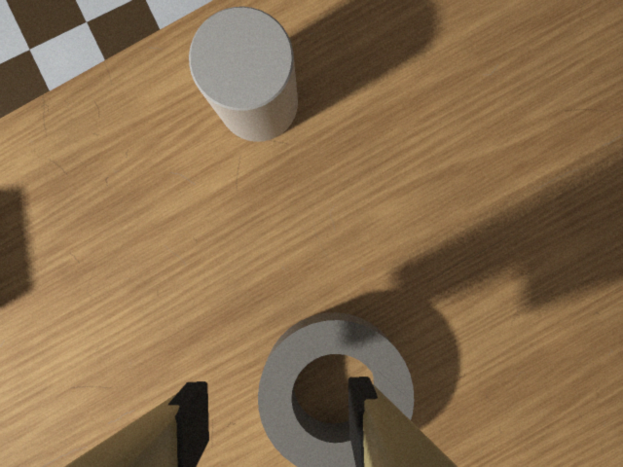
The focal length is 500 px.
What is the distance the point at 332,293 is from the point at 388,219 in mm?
37

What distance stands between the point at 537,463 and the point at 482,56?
16.4cm

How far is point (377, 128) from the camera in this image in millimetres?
200

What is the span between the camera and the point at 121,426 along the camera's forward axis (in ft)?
0.65

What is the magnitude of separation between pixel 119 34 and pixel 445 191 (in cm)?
14.6

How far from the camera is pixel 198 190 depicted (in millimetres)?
200

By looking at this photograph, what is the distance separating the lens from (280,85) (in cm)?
15.1

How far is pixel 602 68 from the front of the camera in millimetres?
200

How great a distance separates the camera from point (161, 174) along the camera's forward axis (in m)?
0.20

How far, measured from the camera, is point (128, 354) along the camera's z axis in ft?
0.65

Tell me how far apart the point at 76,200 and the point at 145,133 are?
0.126 ft

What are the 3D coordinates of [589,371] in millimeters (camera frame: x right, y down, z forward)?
(111, 55, 199)

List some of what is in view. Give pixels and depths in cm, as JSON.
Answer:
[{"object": "cylinder", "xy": [246, 72], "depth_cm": 15.1}]

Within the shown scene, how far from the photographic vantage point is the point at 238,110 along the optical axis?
5.95 inches

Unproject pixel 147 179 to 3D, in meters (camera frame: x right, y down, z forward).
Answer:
(-0.066, -0.022, 0.200)
